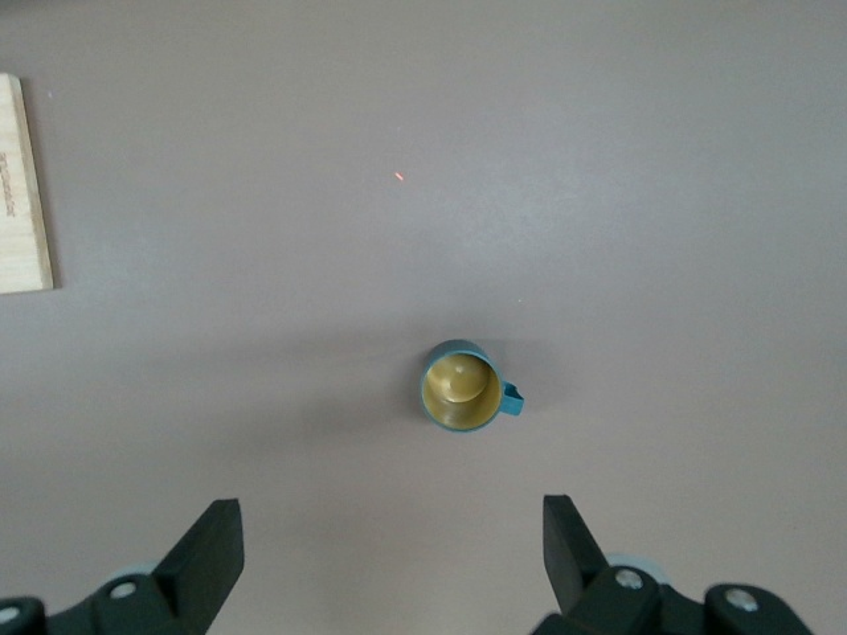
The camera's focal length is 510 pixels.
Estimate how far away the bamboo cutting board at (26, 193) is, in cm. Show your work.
True span ≈ 19.5 cm
Edges: (26, 117), (26, 290)
Apparent span = 290 − 117 = 173 px
Distance = focal length × true span ÷ apparent span = 510 × 19.5 ÷ 173 = 57.5 cm
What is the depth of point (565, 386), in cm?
58.5
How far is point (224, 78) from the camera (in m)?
0.560
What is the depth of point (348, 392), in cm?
59.5
